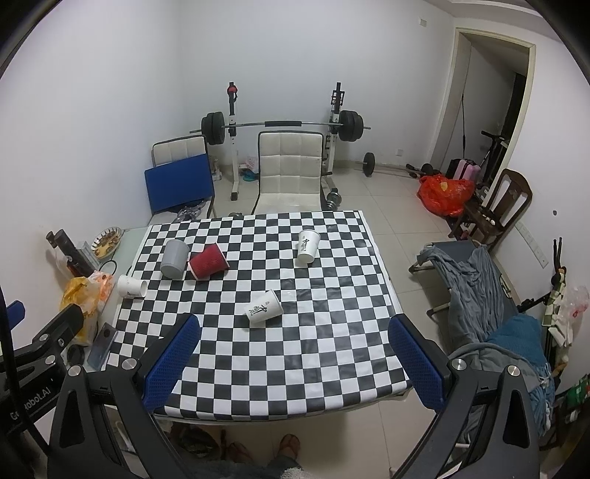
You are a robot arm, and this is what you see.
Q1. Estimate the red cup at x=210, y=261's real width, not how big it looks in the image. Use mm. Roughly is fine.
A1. 75 mm

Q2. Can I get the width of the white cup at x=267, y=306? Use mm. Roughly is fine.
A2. 60 mm

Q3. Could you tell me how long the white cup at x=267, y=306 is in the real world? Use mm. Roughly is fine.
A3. 91 mm

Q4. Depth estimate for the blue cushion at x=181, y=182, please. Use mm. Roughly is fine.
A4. 1354 mm

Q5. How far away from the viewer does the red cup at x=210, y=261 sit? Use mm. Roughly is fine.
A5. 652 mm

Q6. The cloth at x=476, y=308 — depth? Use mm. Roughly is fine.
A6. 1146 mm

